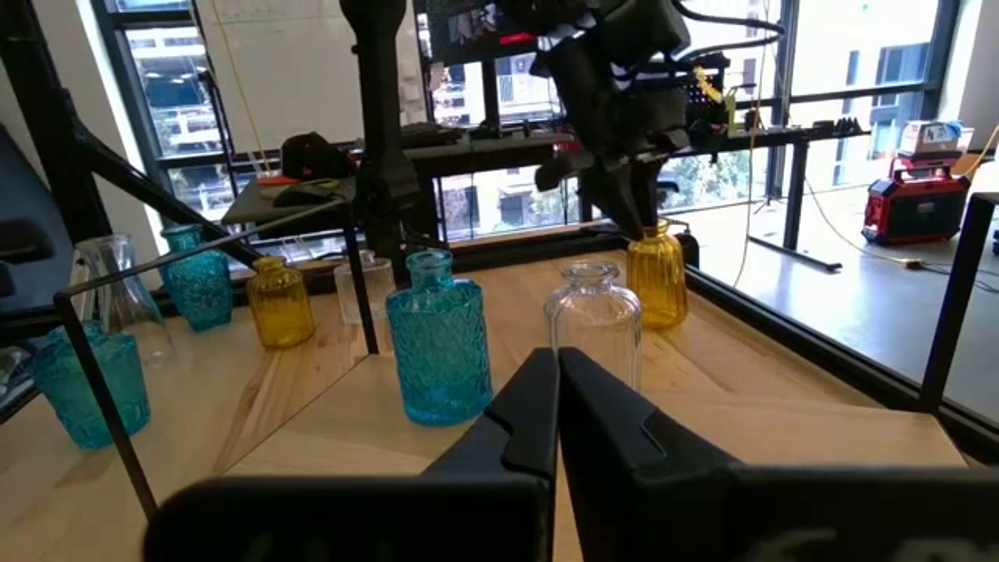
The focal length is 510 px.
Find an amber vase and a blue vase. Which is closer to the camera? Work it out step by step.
Amber vase: pixel (657, 283), depth ≈ 53.6 cm
Blue vase: pixel (434, 311), depth ≈ 31.9 cm
Depths: 31.9 < 53.6
Closer to the camera: blue vase
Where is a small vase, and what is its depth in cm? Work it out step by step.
Pixel: (275, 289)
Edges: (268, 258), (290, 345)
Size in pixels = sqrt((290 - 268)^2 + (345 - 258)^2) = 90 px
Real size ≈ 10.3 cm
Distance = focal length * real size / size in pixels = 510 * 10.3 / 90 = 58.4 cm
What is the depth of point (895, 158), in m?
3.403
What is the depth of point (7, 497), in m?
0.371
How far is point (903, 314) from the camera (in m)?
2.392
